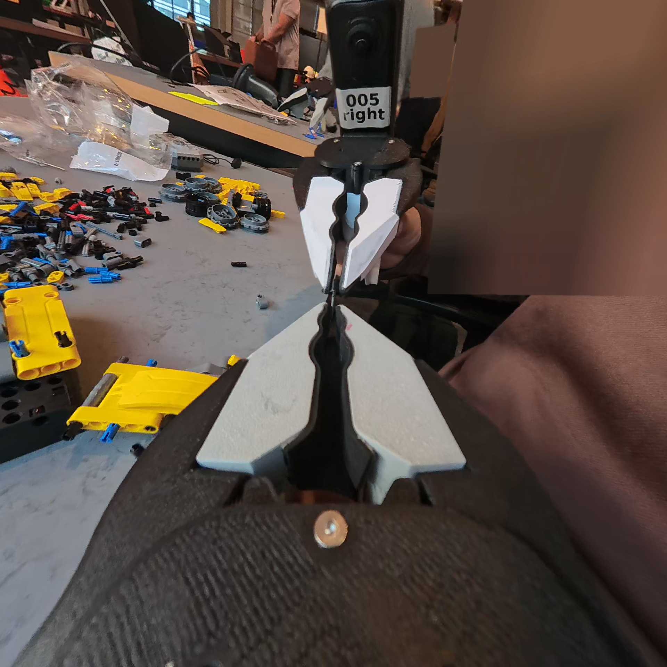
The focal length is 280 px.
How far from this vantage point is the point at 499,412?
0.185 m

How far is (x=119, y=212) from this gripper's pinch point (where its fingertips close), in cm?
33.1

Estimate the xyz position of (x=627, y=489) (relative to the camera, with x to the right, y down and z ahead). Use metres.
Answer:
(0.122, 0.065, 0.116)

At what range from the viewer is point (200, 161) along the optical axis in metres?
0.511

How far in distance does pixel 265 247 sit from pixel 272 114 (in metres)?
0.542

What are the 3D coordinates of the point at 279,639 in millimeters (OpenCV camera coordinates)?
(-7, 42, 39)

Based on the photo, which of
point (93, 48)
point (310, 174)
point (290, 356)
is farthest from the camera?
point (93, 48)

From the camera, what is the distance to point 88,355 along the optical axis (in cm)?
18.7

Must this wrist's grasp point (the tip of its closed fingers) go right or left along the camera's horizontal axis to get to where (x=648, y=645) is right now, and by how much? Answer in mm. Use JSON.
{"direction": "right", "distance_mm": 113}

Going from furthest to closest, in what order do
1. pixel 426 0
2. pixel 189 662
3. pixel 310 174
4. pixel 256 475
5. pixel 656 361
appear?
1. pixel 426 0
2. pixel 310 174
3. pixel 656 361
4. pixel 256 475
5. pixel 189 662

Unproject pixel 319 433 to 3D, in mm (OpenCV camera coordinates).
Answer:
(-10, 72, 200)

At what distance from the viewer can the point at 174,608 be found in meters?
0.041

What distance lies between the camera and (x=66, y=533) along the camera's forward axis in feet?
0.398

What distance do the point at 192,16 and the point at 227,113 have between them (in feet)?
21.787

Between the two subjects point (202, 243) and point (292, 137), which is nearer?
point (202, 243)

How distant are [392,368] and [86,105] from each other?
61.9 centimetres

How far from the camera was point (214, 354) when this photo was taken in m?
0.215

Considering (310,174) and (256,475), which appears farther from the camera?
(310,174)

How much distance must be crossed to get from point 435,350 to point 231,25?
23.353 ft

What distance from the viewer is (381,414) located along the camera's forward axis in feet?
0.249

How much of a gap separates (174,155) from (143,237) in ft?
0.924

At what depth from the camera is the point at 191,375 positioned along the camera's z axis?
6.46 inches

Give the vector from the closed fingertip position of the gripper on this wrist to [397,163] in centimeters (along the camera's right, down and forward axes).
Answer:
(4.6, -10.7, 4.8)

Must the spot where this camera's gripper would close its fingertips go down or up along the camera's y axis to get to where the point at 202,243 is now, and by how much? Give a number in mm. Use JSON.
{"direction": "up", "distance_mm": 92}

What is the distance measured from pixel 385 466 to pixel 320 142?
0.760m

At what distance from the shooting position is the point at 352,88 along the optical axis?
19.6 cm

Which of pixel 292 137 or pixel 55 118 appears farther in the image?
pixel 292 137
